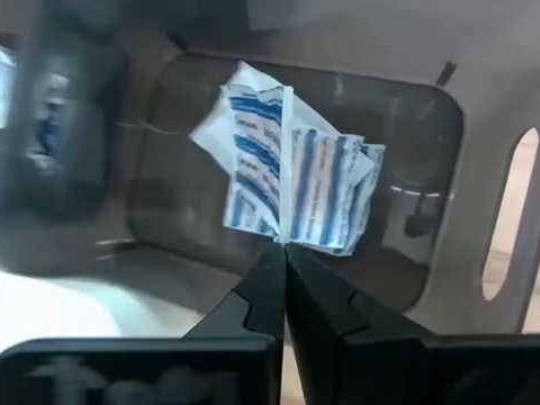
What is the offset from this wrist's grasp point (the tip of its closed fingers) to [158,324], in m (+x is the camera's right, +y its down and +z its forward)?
(-0.055, 0.035, 0.049)

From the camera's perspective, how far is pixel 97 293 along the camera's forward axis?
147mm

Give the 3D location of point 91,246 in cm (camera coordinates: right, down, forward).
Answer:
(-10.0, 2.5, 20.2)

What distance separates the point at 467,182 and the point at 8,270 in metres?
0.215

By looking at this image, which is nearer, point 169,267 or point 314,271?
point 314,271

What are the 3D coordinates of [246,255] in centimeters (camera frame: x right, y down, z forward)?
(-1.3, 3.0, 20.6)

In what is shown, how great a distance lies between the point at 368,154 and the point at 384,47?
0.058 metres

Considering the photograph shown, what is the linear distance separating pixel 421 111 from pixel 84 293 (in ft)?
0.583

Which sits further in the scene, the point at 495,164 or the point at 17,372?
the point at 495,164

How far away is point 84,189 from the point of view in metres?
0.205

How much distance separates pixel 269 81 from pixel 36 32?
10.9 cm

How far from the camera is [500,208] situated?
0.181 m

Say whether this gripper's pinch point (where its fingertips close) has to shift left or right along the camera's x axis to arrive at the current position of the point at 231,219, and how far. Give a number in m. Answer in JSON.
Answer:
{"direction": "left", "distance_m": 0.027}

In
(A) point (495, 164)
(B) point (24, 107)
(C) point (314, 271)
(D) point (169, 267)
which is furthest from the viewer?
(D) point (169, 267)

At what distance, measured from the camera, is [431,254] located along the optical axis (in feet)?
0.609

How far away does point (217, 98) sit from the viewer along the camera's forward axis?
8.35 inches

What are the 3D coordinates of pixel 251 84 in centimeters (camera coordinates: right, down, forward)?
(-1.0, -6.3, 19.6)

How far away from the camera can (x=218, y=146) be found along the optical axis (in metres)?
0.198

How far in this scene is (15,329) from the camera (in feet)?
0.474

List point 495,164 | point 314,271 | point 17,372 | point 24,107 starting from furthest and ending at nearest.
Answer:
point 495,164 > point 24,107 > point 314,271 > point 17,372

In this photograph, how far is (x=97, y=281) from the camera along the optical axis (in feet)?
0.528

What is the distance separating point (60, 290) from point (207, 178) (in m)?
0.099

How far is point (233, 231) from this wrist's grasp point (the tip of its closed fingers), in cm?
10.2

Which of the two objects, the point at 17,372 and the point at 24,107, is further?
the point at 24,107

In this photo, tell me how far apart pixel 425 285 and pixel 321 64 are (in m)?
0.127

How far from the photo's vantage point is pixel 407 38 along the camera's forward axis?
0.190 meters

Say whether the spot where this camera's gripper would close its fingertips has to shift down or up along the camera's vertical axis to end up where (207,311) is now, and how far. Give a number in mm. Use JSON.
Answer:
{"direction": "down", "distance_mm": 44}
